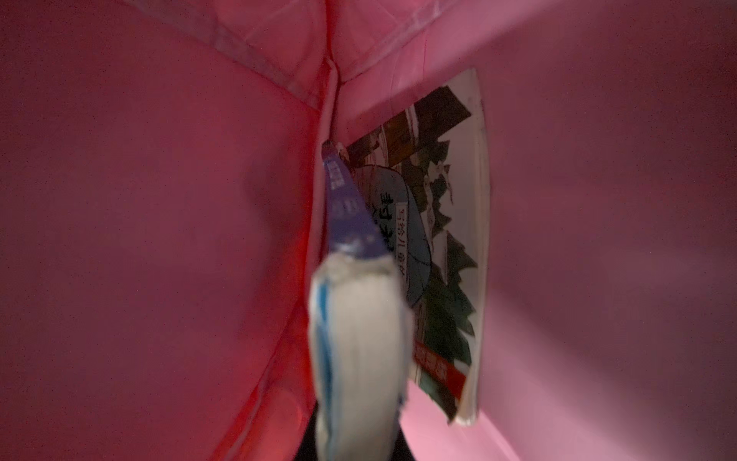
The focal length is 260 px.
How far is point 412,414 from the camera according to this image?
0.227ft

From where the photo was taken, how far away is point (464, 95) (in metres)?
0.112

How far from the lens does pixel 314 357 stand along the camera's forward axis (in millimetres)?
71

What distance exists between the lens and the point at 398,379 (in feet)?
0.240

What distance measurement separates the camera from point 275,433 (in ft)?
0.528

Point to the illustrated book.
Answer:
(442, 223)

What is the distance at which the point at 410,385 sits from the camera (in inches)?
7.33

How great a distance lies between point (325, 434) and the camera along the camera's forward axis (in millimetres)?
68
